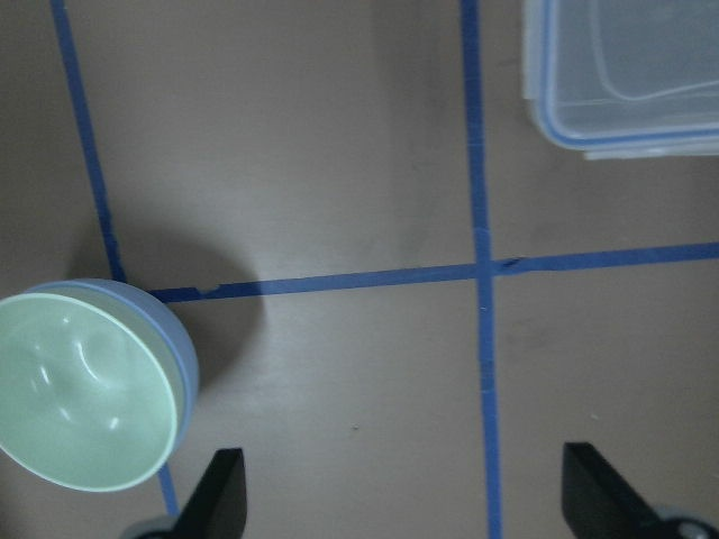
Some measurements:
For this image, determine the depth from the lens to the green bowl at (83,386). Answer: 36.3 cm
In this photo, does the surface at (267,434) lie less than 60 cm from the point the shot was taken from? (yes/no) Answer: yes
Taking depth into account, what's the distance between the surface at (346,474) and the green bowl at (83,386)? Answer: 19.5 cm
